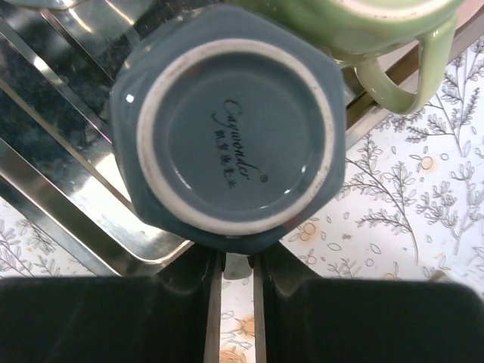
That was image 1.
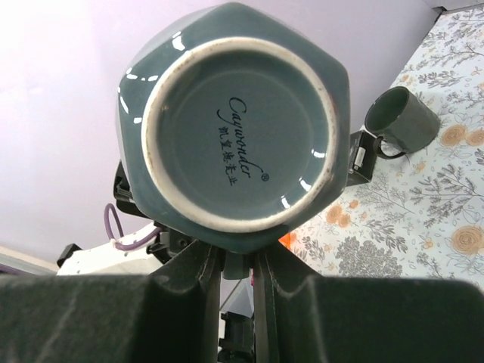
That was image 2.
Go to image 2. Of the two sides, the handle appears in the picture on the right.
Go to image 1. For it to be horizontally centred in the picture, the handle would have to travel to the left.
